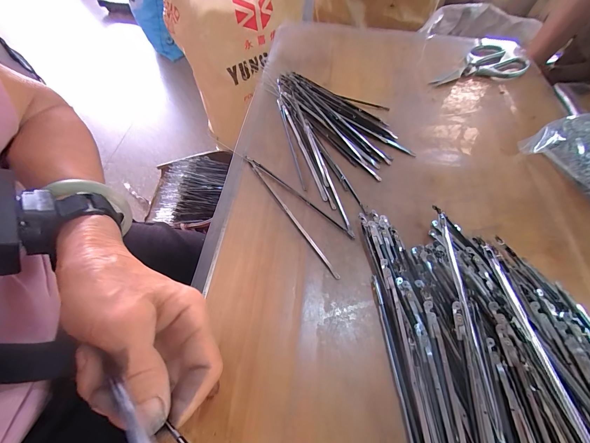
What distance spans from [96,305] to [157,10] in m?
1.652

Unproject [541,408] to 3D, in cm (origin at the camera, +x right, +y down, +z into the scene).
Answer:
(16.9, 12.8, 18.3)

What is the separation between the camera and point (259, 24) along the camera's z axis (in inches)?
27.35

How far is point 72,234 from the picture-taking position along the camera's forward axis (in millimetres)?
180

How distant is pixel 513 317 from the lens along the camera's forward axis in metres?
0.208

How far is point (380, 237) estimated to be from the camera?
27.0cm

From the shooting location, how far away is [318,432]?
0.195 meters

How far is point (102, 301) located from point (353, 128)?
0.329 metres

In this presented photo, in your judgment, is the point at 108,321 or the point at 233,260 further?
the point at 233,260

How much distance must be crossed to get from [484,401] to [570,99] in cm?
51.1

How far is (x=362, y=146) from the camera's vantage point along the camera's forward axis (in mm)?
349

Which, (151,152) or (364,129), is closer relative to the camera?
(364,129)

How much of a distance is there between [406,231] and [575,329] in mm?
148

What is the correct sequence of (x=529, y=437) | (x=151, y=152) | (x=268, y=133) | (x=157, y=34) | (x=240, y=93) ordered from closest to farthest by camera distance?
(x=529, y=437)
(x=268, y=133)
(x=240, y=93)
(x=151, y=152)
(x=157, y=34)

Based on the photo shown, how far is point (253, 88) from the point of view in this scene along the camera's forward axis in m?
0.801

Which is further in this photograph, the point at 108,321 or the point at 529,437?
the point at 529,437

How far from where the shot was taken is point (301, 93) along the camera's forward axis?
1.264 ft

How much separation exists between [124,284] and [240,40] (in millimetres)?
758

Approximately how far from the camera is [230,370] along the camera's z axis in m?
0.214

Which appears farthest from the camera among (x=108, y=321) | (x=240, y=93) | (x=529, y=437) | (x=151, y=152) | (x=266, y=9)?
(x=151, y=152)

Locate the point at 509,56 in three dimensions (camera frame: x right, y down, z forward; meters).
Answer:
(0.391, -0.299, 0.487)

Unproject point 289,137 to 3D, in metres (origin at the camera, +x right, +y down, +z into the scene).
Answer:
(-0.008, -0.112, 0.360)

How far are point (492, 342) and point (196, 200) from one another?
0.856 m
